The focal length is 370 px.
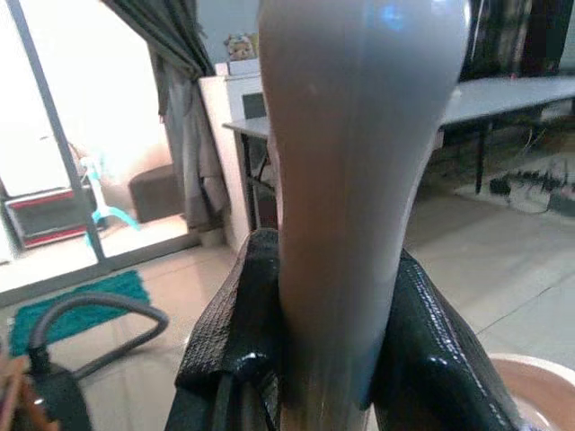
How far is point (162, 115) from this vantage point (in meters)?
1.508

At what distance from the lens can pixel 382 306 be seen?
0.062m

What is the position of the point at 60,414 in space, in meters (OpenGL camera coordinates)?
(-0.525, -0.455, -0.845)

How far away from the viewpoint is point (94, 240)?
1.566m

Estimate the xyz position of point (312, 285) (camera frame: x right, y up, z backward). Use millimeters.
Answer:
(4, -11, -60)

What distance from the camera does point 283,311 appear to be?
6.6 centimetres

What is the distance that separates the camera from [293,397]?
6.7 cm

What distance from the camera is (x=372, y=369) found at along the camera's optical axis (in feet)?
0.213

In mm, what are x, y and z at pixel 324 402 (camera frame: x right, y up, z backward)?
(6, -33, -66)

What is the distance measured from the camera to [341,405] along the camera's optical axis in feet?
0.217

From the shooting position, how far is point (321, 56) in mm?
61

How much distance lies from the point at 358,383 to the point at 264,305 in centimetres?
2.1

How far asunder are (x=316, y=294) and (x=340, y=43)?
0.133 ft

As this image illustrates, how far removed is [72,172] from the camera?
1.460 meters
